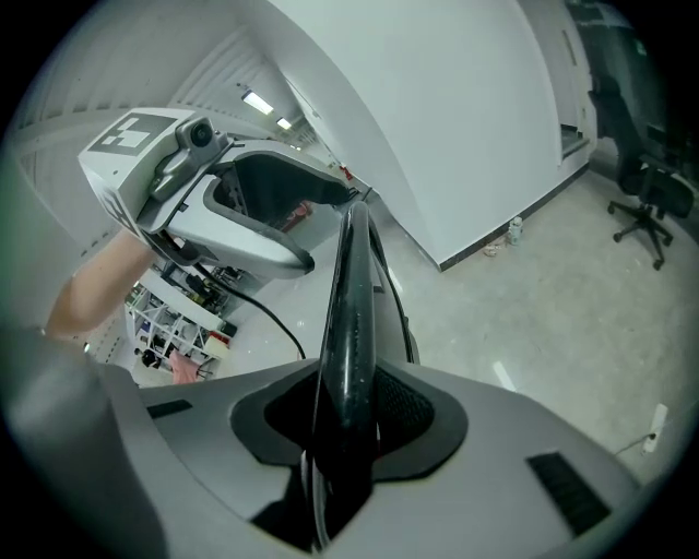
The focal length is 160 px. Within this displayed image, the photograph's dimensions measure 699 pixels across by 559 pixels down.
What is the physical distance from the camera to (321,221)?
2.626 m

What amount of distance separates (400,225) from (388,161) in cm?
107.7

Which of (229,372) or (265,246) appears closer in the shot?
(265,246)

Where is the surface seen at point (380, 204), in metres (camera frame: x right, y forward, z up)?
(0.325, 1.783, 0.833)

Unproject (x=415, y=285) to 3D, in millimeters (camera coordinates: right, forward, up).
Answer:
(479, 1203, -60)

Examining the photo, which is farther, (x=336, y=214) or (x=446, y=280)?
(x=336, y=214)

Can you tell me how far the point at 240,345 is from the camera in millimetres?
2281

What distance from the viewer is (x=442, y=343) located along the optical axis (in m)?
0.848

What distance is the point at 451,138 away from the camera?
58.0 centimetres

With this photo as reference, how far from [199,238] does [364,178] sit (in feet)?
8.284

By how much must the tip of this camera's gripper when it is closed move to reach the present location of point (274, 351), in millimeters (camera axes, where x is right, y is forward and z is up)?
(-871, 1582, -781)

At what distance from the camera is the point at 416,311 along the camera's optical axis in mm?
1071

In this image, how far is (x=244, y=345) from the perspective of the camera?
2.213 m

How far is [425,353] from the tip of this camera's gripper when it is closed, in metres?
0.963

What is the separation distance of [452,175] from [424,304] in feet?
2.640

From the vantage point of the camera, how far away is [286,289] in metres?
2.383

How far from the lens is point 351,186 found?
3052 mm

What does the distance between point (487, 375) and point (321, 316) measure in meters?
1.392

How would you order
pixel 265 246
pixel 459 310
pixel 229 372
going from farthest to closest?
pixel 229 372
pixel 459 310
pixel 265 246

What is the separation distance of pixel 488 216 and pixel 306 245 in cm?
211.6

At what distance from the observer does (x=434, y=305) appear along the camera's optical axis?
102.4cm

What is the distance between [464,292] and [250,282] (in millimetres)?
3386

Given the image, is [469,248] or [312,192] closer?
[312,192]

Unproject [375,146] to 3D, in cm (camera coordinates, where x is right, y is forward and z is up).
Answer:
(13.1, 79.5, 74.7)

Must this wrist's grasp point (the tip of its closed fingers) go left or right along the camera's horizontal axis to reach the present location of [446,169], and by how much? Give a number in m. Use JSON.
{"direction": "right", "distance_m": 0.483}

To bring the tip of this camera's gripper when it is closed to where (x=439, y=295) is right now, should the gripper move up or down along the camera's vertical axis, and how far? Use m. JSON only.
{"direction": "down", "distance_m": 0.067}

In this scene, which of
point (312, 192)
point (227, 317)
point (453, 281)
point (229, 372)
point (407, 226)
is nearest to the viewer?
point (312, 192)
